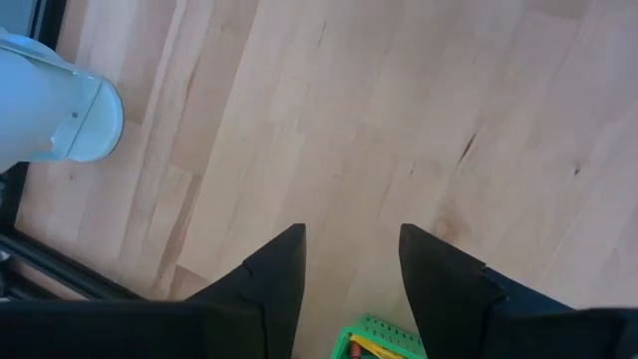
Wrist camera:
Check whether the distance from the camera to the point at (319, 154) exceeds 0.65 m.
No.

Of the two, the point at (90, 168) and the point at (571, 91), which is closest to the camera?
The point at (571, 91).

Which of these is closer to the viewer: the point at (459, 15) or the point at (150, 184)?
The point at (459, 15).

What is the depth value of the point at (366, 109)?
Approximately 0.305 m.

Say the depth of the point at (356, 73).
Approximately 0.305 m.

